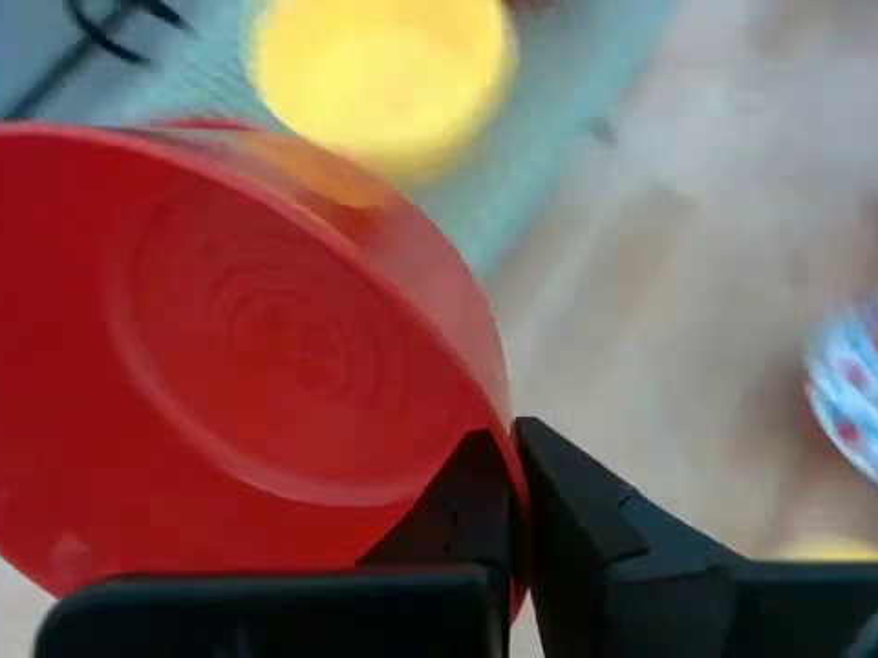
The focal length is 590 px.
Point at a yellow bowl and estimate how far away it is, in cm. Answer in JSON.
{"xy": [379, 74], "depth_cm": 29.5}
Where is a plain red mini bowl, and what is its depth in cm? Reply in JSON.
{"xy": [180, 359], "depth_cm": 13.8}
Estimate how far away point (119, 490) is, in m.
0.138
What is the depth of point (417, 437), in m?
0.135
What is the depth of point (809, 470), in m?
0.377
